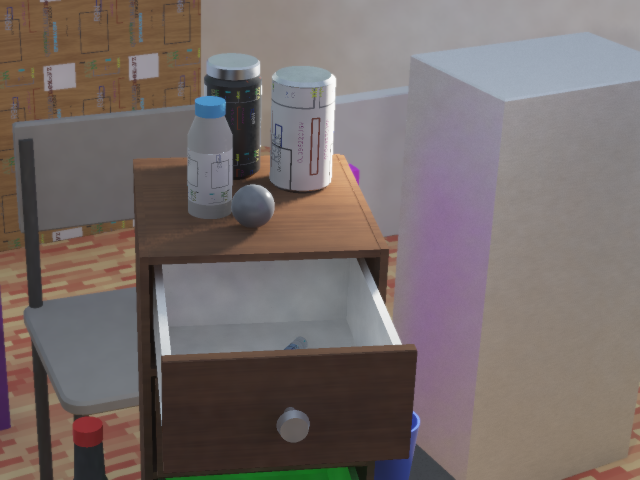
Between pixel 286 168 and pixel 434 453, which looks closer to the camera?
pixel 286 168

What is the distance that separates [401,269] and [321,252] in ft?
5.27

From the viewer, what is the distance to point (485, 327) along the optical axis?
2588mm

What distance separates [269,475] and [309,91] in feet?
1.55

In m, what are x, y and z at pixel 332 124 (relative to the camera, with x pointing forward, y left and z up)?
(1.338, -0.013, 0.121)

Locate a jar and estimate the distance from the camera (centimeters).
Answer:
[240, 106], 133.6 centimeters

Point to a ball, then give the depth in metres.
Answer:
(252, 206), 1.237 metres

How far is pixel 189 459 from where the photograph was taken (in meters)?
1.08

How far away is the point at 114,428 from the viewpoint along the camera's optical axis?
3.03 metres

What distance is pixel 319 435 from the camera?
1094mm

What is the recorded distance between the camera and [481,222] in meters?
2.52

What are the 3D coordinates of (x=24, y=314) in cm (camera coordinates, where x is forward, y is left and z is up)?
(257.3, 59.5, -15.0)

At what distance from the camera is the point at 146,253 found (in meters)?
1.20

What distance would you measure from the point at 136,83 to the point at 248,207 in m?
2.73

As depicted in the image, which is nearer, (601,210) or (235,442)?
(235,442)

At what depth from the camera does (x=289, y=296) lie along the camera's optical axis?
1.32 meters

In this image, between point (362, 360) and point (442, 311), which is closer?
point (362, 360)

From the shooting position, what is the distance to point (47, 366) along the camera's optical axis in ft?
7.85

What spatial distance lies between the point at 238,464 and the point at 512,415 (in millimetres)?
1719
